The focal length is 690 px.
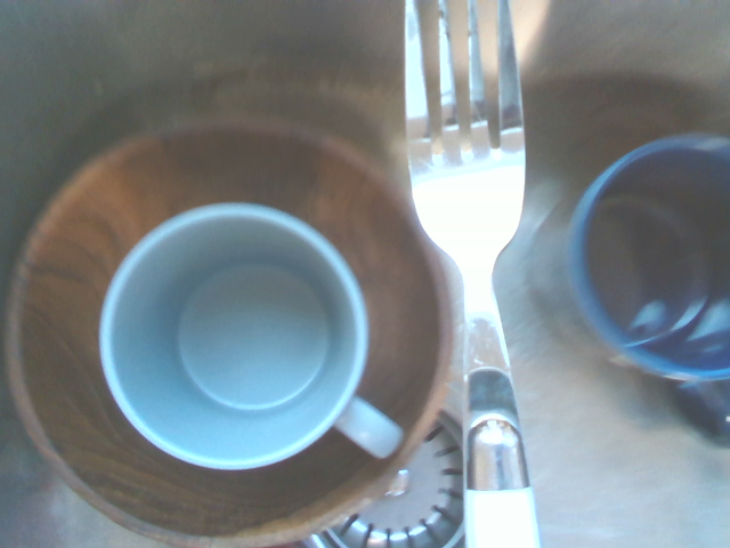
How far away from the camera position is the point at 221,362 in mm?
298

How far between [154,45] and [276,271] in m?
0.110

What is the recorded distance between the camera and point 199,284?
299 mm

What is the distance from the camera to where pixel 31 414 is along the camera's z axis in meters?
0.250

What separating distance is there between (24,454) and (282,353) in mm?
125

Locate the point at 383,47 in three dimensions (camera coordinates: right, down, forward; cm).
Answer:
(0.8, -9.9, 31.3)

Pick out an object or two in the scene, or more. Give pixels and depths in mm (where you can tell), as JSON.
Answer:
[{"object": "slotted drain", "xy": [421, 508]}, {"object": "dark blue mug", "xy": [586, 256]}, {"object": "fork", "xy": [473, 211]}, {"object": "smooth blue-grey mug", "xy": [235, 336], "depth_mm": 300}, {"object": "round brown bowl", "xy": [70, 355]}]

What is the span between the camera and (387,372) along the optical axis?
0.970 feet

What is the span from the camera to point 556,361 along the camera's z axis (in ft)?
1.077

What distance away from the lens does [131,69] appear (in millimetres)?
305

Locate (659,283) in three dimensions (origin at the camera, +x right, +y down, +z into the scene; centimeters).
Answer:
(13.7, 0.8, 32.5)

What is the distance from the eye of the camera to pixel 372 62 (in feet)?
1.049

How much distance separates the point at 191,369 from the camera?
11.67 inches

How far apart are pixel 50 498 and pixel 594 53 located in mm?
314

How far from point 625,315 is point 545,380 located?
4.8 centimetres
